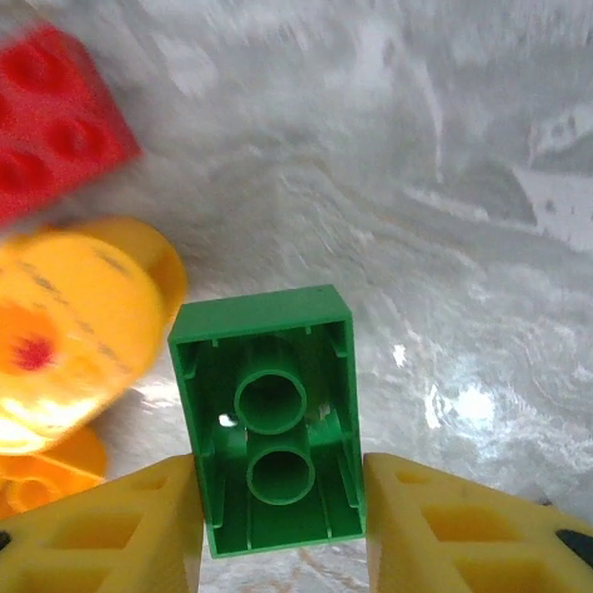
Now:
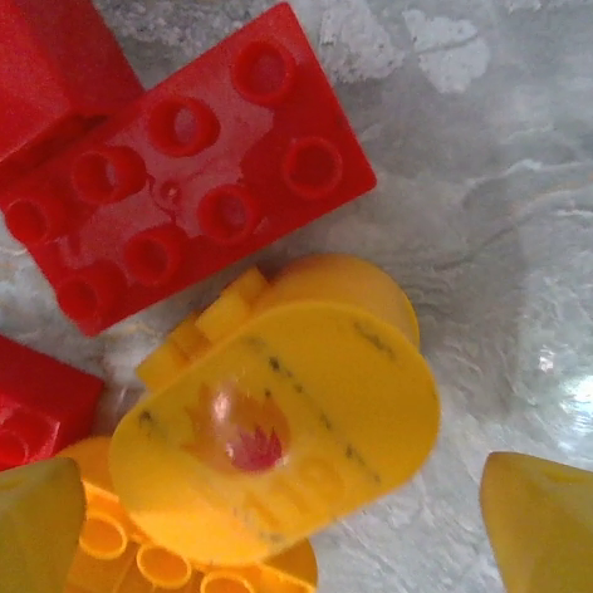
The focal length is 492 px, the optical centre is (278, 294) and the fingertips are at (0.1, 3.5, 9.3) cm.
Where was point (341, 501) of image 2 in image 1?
[101, 390]
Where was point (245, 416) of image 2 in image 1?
[22, 324]
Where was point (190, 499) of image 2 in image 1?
out of view
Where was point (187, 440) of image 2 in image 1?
out of view
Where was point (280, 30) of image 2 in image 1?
[46, 44]
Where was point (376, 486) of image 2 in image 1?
[126, 376]
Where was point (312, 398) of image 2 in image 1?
[72, 308]
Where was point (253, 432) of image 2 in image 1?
[28, 337]
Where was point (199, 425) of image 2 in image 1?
out of view
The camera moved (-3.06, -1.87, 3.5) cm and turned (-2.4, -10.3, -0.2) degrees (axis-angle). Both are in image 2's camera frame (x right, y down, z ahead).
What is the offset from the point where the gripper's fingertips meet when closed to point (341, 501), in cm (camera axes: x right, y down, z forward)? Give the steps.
Same point in image 1: (101, 390)
Lens distortion: small
Corrected for the turn = (101, 390) rotated by (2.4, 10.3, 0.2) degrees = (196, 364)
Shift in x = 196 - 341 = -145 px
Pixels from centre = 196 - 278 = -82 px
Depth = (focal length · move right - pixels from centre · move ahead) / shift = (492 · (-3.06) - (-82) · 3.5) / (-145) = (-1505.52 - (-287)) / (-145) = -1218.52 / (-145) = 8.4 cm
Right of the camera = (x - centre x) · depth / focal length = (341 - 278) · 8.4 / 492 = 1.1 cm
Down from the camera = (y - centre y) · depth / focal length = (501 - 294) · 8.4 / 492 = 3.5 cm
From the fingertips = (right, down, depth) - fingertips = (1.1, 3.5, 8.4) - (0.1, 3.5, 9.3) = (1.0, 0.0, -0.9) cm
Would the fingertips close on that exact spot? yes
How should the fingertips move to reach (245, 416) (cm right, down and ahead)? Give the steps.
Same point in image 1: (22, 324)
Lens distortion: small
Corrected for the turn = (22, 324) rotated by (2.4, 10.3, 0.2) degrees = (126, 301)
Shift in x = 126 - 245 = -119 px
Pixels from centre = 126 - 278 = -152 px
Depth = (focal length · move right - pixels from centre · move ahead) / shift = (492 · (-3.06) - (-152) · 3.5) / (-119) = (-1505.52 - (-532)) / (-119) = -973.52 / (-119) = 8.2 cm
Right of the camera = (x - centre x) · depth / focal length = (245 - 278) · 8.2 / 492 = -0.5 cm
Down from the camera = (y - centre y) · depth / focal length = (416 - 294) · 8.2 / 492 = 2.0 cm
From the fingertips = (right, down, depth) - fingertips = (-0.5, 2.0, 8.2) - (0.1, 3.5, 9.3) = (-0.6, -1.5, -1.1) cm
Would the fingertips close on that exact spot? no
